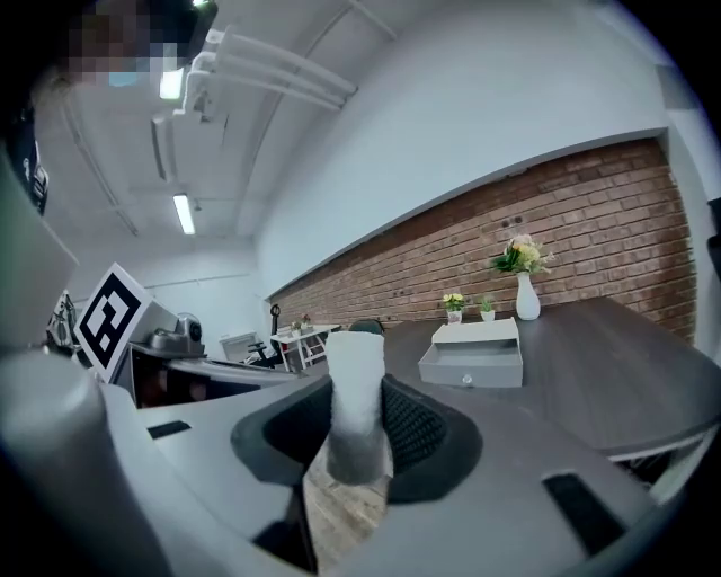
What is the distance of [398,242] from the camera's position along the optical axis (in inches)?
45.05

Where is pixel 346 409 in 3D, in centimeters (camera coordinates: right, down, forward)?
(-0.9, 7.3, 9.2)

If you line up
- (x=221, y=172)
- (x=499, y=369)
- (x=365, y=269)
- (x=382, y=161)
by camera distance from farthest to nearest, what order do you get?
(x=221, y=172) → (x=365, y=269) → (x=382, y=161) → (x=499, y=369)

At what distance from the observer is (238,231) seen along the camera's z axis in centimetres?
317.7

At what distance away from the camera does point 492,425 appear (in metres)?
0.197

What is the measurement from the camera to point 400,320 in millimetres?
1211

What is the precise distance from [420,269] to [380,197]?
1.779ft

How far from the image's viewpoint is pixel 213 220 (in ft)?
8.289

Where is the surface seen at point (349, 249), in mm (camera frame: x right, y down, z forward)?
(-92, -347, 1421)

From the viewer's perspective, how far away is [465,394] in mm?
299

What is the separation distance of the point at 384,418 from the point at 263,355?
7.311 feet

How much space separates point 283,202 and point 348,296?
1700mm

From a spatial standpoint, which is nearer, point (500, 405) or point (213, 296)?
point (500, 405)

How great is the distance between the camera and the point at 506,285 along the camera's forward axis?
2.344 ft

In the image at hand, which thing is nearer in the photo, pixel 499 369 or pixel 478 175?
pixel 499 369

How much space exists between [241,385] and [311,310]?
2.150 metres

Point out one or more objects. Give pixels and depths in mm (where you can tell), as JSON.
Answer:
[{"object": "white vase", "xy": [527, 296]}, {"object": "box", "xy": [474, 358], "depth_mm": 409}]

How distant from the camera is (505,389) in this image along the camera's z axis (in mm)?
262
